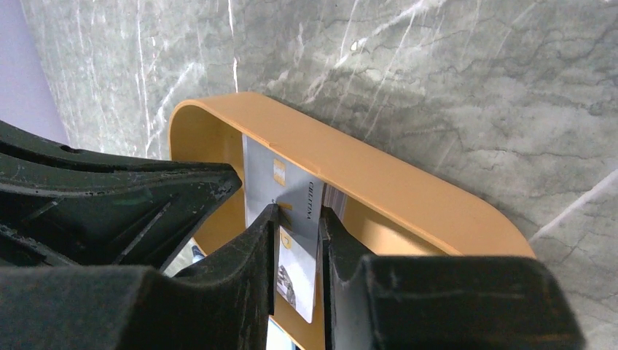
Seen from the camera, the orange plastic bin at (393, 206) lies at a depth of 0.098 m.
